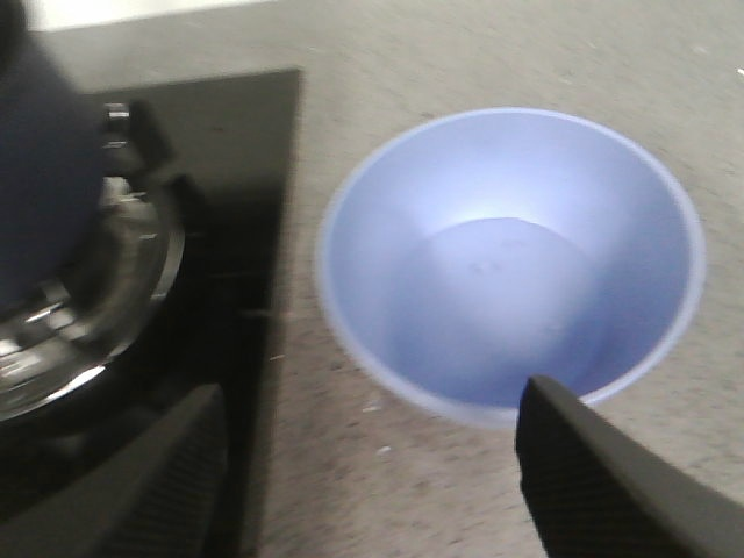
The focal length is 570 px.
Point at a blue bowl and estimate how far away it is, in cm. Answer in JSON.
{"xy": [507, 244], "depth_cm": 30.9}
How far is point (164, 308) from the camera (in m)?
0.322
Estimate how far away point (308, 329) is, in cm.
30.7
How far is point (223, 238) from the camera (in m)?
0.345
